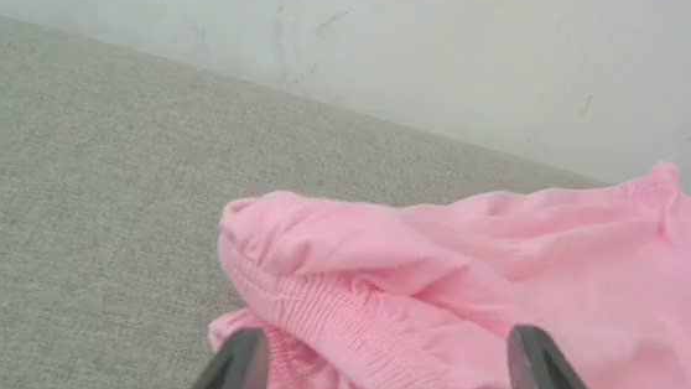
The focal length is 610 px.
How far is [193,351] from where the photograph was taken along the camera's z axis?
0.201 metres

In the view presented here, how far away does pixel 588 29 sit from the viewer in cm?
48.7

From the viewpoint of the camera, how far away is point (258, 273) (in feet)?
0.575

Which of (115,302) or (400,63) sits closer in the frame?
(115,302)

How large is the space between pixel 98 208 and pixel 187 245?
38 millimetres

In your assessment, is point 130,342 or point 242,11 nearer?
point 130,342

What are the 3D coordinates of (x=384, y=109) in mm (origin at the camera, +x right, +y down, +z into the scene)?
(34, -73, 547)

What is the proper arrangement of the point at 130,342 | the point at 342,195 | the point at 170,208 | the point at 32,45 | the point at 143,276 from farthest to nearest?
the point at 32,45 > the point at 342,195 > the point at 170,208 > the point at 143,276 > the point at 130,342

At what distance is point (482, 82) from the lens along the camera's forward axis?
20.64 inches

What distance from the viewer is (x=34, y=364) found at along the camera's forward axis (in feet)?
0.614

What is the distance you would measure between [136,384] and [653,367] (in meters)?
0.175

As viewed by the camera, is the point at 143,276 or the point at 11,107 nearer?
the point at 143,276

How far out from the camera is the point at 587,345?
199 millimetres

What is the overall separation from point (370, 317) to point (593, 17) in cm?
41.2

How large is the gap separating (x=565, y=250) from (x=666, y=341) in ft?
0.185

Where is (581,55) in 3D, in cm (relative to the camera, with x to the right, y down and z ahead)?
(19.4, -11.5, 50.1)

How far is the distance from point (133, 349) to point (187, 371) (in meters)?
0.019

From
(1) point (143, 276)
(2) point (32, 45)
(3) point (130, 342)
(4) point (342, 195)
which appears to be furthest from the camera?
(2) point (32, 45)

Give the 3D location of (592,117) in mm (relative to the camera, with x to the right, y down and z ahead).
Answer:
(218, -69, 534)

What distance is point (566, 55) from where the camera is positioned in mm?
502

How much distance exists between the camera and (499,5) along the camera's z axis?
0.483 meters

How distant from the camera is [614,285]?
25.2 centimetres

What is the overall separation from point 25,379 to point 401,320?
112mm
